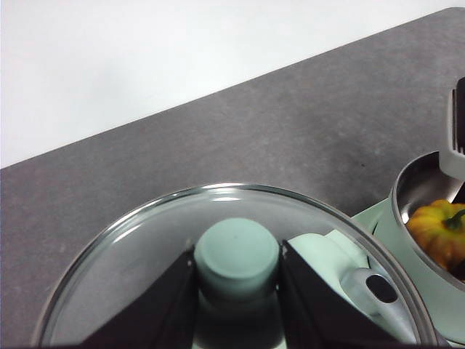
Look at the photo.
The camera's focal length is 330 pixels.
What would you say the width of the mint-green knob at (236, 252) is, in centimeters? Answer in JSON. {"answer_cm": 2.6}
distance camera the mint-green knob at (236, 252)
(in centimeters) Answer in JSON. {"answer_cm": 10.7}
